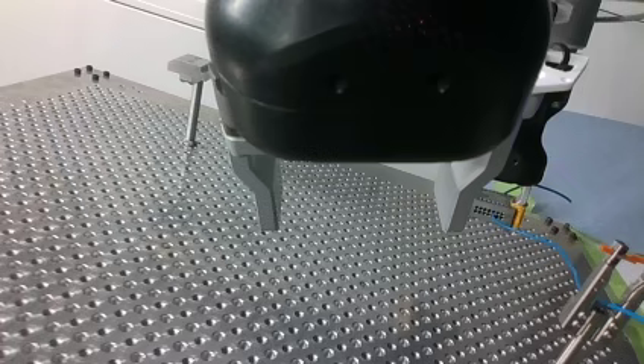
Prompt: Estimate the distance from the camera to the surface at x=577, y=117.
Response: 1099 mm

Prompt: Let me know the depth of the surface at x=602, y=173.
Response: 911 mm

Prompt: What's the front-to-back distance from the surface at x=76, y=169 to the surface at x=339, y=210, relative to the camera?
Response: 84 mm

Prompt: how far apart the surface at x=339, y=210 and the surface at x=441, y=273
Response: 143 mm

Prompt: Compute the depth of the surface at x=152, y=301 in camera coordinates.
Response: 349 mm

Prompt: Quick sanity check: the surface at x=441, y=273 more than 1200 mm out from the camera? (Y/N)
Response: N

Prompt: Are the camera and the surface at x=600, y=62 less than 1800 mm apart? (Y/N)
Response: Y

